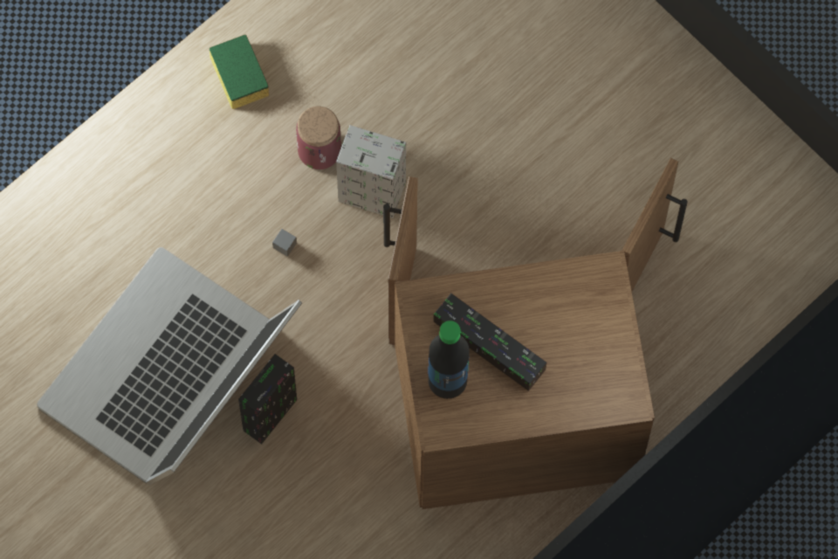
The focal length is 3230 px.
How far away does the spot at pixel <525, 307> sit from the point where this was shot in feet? Looks like 16.3 ft.
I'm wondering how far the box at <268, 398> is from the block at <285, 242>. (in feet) Roughly 1.1 ft in a straight line.
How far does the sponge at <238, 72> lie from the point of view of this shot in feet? Looks like 17.7 ft.
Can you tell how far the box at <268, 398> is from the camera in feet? Close to 16.6 ft.
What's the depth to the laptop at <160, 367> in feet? Estimated at 17.2 ft.
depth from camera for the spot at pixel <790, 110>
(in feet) 17.6 ft.
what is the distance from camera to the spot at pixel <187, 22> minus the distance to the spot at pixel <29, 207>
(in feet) The spot at pixel <187, 22> sits 3.4 ft further back.
